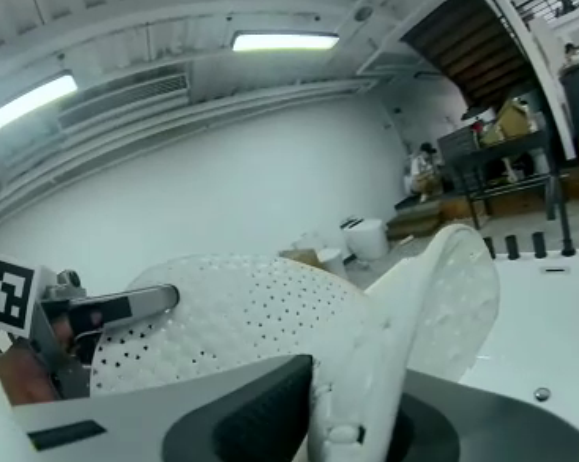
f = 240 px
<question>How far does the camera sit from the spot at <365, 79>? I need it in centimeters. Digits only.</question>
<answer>361.8</answer>
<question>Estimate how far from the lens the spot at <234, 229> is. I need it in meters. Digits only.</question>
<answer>2.970</answer>
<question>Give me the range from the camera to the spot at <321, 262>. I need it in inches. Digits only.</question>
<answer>105.8</answer>
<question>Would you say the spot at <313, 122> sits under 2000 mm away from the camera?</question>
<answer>No</answer>
